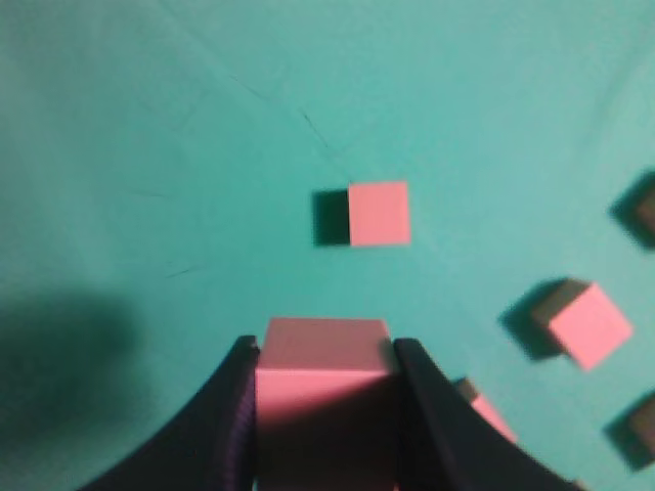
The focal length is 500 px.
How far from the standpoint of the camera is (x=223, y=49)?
0.281m

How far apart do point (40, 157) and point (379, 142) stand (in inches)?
7.41

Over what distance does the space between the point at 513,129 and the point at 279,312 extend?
16.7 cm

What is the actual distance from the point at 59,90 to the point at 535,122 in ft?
0.874

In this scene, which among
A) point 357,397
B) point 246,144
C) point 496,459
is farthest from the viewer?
point 246,144

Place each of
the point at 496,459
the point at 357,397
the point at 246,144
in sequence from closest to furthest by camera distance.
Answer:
the point at 496,459
the point at 357,397
the point at 246,144

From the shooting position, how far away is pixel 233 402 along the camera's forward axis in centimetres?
9.0

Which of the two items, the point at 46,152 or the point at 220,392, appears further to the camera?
the point at 46,152

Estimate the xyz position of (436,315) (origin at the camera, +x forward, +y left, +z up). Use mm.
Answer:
(284, -60, -50)

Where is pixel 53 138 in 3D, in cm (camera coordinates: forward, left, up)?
(28.1, 15.3, 4.9)

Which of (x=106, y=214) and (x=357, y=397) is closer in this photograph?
(x=357, y=397)

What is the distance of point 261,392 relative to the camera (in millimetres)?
102

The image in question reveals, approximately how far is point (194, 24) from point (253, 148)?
76 millimetres

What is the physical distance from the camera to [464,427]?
0.266 feet

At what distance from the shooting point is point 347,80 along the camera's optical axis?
27.9 cm

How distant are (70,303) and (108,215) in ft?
0.175

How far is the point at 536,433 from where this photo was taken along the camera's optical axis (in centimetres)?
28.4

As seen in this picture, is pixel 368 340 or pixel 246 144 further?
pixel 246 144

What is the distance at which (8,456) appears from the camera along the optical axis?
285 millimetres

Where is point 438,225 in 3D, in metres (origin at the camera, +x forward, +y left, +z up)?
(0.285, -0.062, 0.001)

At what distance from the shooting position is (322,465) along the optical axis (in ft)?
0.344

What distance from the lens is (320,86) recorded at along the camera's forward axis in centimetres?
27.9
